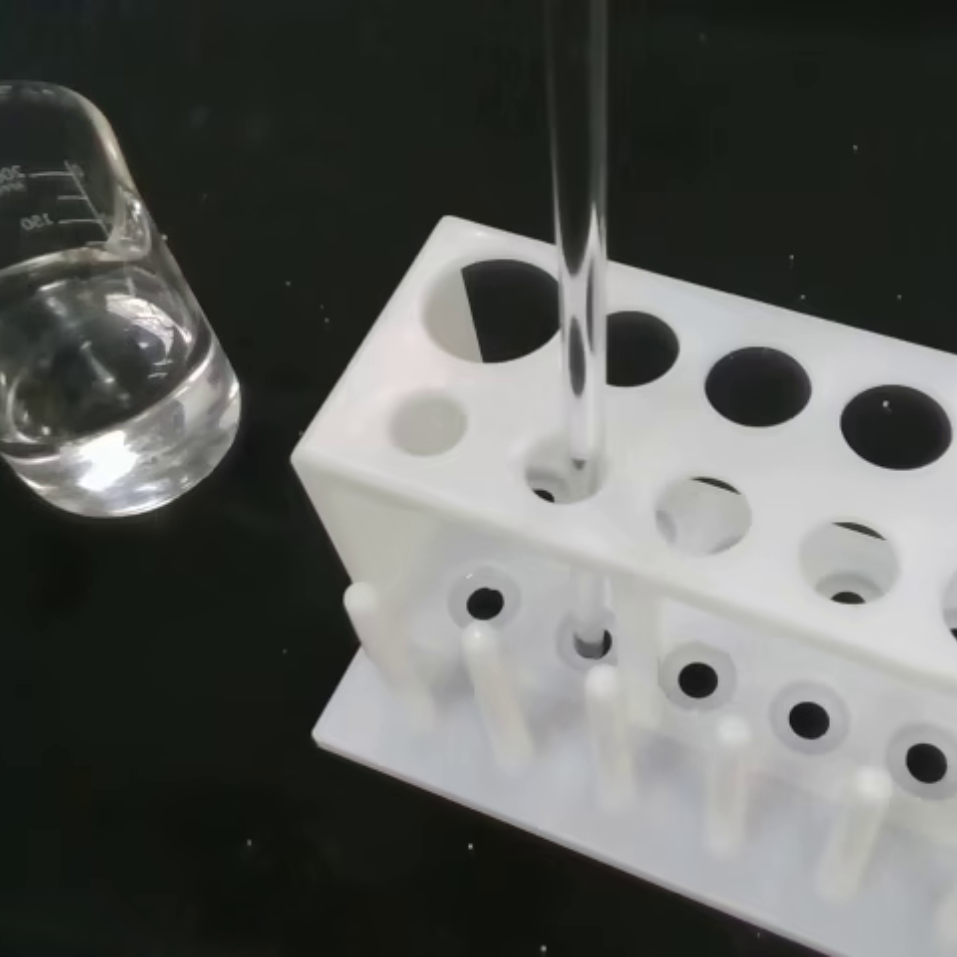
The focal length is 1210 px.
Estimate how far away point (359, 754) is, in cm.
29.6
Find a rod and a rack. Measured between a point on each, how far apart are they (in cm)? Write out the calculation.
Rod: pixel (577, 242), depth ≈ 18.4 cm
Rack: pixel (922, 489), depth ≈ 23.0 cm
Offset across the image ≈ 7.4 cm
Depth offset = 23.0 - 18.4 = 4.6 cm
Straight-line distance = √(offset across the image² + depth offset²) = √(7.4² + 4.6²) = 8.7 cm
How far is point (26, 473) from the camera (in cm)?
32.2
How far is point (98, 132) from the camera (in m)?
0.278
